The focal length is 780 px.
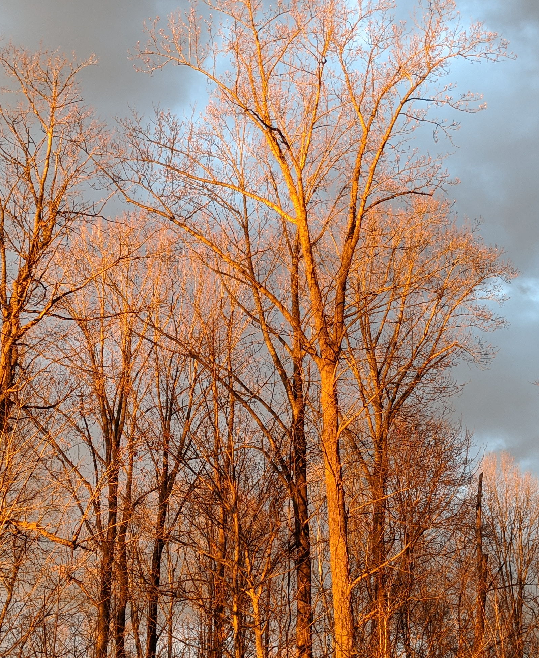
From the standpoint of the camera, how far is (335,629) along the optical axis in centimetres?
1072

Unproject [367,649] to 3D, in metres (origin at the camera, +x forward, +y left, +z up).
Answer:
(11.73, -1.50, -4.89)

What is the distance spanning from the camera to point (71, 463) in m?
16.1

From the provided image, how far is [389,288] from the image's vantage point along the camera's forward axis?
12269 mm

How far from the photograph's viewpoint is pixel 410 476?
14.3 metres

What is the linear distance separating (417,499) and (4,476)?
748 centimetres

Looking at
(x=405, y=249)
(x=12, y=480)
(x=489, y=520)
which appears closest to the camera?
(x=12, y=480)

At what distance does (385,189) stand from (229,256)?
291 cm

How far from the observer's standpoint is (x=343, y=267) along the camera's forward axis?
40.8 ft

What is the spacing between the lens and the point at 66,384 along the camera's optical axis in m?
15.3

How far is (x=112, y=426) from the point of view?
717 inches

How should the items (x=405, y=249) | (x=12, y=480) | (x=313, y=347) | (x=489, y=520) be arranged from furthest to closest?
(x=489, y=520)
(x=405, y=249)
(x=313, y=347)
(x=12, y=480)

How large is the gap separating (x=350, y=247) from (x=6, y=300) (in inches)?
207

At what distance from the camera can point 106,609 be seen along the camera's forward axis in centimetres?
1536

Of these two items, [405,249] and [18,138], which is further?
[405,249]

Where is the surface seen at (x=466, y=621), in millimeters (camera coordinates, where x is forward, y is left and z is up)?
(16328, -4195, -6247)

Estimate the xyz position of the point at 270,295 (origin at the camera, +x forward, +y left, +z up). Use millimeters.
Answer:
(12783, -18, 533)

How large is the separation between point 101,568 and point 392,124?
950 centimetres

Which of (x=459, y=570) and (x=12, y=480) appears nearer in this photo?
(x=12, y=480)

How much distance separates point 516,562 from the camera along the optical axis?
25518mm

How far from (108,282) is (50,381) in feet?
16.4

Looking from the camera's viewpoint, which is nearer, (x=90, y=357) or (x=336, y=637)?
(x=336, y=637)

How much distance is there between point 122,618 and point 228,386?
20.0 ft
